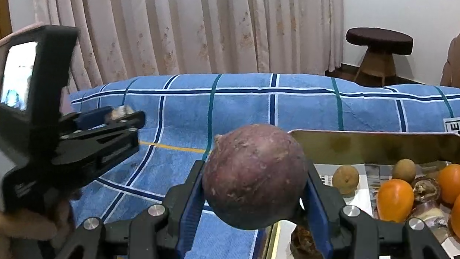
> If the fingers spread to 9 centimetres, is the round purple-brown fruit located at (254,180) too wide for them?
no
> The round purple-brown fruit located at (254,180): which way does the kiwi-like brown fruit located at (345,179) have to move to get there, right or left?
left
> depth relative to the camera, the kiwi-like brown fruit located at (345,179) vs the round purple-brown fruit located at (254,180): farther or closer?
farther
